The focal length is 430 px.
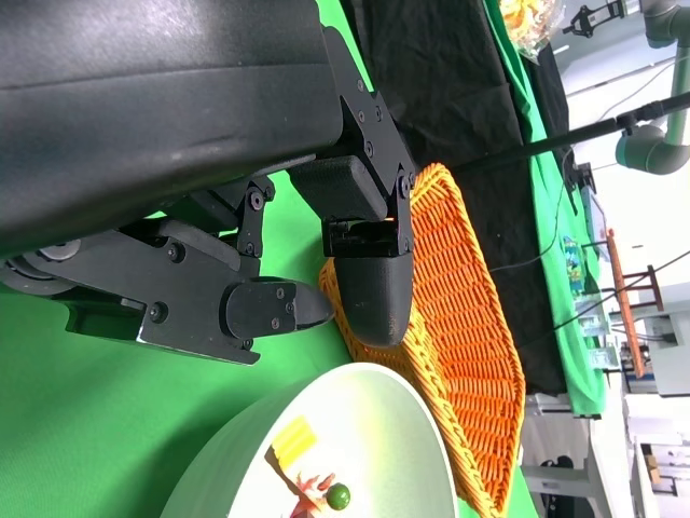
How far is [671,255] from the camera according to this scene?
5.811 ft

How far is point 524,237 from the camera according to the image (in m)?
0.85

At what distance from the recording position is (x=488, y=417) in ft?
1.48

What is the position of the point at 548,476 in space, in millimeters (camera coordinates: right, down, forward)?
(587, 648, 1255)

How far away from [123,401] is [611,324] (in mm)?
1126

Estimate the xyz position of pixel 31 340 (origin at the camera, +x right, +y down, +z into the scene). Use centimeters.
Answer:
(-14.2, 3.6, 18.6)

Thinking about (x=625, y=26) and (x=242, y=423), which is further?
(x=625, y=26)

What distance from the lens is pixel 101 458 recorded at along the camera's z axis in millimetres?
199

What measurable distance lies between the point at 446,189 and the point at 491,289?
0.12 meters

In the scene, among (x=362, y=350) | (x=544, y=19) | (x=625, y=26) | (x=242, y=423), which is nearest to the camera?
(x=242, y=423)

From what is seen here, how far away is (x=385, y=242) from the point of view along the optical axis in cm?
13.4

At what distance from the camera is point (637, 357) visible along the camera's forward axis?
101.9 centimetres

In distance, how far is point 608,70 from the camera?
60.90 inches

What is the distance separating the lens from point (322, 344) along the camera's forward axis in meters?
0.34

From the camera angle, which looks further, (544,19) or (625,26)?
(625,26)

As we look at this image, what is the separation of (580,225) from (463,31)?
798 millimetres

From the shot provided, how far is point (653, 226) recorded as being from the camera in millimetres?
1763

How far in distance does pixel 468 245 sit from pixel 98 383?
0.34 metres

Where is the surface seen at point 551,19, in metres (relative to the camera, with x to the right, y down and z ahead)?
(0.361, -0.435, 0.758)

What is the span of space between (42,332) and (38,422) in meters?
0.04

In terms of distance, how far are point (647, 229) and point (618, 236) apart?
4.34 inches

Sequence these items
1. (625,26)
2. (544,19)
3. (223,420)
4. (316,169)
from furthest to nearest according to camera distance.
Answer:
1. (625,26)
2. (544,19)
3. (223,420)
4. (316,169)

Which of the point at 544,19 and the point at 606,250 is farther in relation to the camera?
the point at 606,250
